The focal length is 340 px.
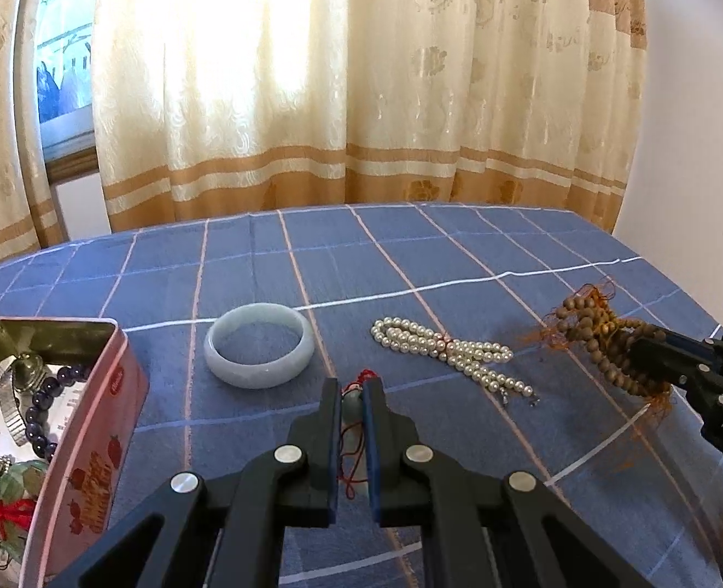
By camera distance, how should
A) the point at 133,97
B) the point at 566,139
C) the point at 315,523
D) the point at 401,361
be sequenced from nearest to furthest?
the point at 315,523, the point at 401,361, the point at 133,97, the point at 566,139

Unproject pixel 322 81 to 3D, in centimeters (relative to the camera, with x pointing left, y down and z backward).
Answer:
(7.7, -45.0, -60.5)

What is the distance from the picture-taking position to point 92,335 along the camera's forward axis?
0.509 feet

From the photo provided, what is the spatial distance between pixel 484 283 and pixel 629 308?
0.608 feet

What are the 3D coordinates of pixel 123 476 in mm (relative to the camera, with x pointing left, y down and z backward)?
(122, 94, -122)

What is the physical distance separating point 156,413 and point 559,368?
26.9 centimetres

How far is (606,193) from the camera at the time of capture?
42.47 inches

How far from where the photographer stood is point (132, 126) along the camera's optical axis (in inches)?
20.20

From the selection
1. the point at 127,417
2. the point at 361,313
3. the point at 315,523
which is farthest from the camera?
the point at 361,313

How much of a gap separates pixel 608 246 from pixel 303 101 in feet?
2.215

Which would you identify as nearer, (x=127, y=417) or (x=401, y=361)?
(x=127, y=417)

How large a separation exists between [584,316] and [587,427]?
0.245ft

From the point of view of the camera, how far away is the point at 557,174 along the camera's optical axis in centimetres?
96.5

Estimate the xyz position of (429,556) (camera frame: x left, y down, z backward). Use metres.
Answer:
(-0.015, 0.053, -0.052)

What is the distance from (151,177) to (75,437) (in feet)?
2.281

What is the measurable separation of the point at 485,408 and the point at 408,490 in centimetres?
13.3

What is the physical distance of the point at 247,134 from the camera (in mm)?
599

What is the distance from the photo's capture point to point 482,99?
768mm

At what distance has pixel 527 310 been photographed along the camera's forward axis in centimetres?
26.8

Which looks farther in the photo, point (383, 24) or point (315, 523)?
point (383, 24)

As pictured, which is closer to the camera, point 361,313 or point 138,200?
point 361,313

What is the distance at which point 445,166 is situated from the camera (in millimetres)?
766

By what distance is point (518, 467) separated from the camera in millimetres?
149
